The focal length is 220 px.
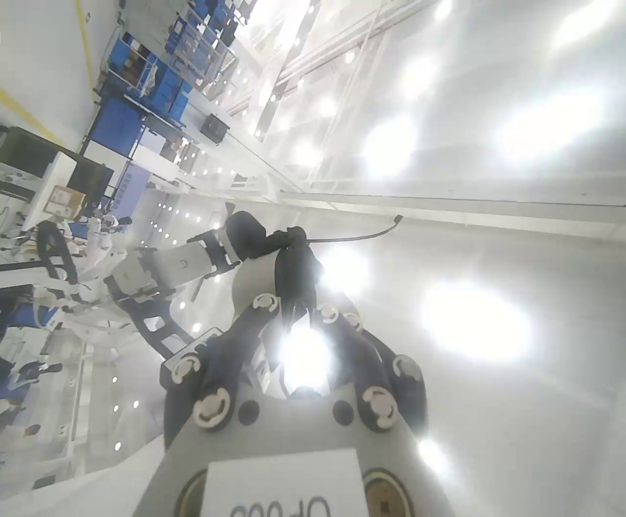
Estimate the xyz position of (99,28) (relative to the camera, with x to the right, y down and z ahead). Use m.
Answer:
(-2.790, -3.152, 3.009)

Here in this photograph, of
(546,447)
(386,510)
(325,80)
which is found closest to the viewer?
(386,510)

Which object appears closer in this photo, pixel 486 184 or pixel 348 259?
pixel 486 184

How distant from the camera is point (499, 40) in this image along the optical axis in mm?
3550

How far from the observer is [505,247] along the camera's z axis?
3.919 meters

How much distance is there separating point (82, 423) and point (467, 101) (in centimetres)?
947.6

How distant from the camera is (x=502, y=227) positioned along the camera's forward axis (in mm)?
3968

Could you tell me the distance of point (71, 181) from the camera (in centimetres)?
212.1

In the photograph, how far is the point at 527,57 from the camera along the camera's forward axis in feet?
10.975

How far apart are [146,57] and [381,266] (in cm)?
588.8

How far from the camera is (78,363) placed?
4785 mm

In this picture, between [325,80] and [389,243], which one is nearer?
[389,243]

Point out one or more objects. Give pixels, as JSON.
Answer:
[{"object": "tie", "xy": [352, 239]}]

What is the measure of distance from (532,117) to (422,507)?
17.318 ft

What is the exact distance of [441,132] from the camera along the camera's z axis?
3.984 meters

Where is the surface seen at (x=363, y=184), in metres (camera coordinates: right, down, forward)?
(1.404, -1.629, 4.895)

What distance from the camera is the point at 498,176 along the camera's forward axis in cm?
362.1

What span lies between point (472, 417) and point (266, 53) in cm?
931.4
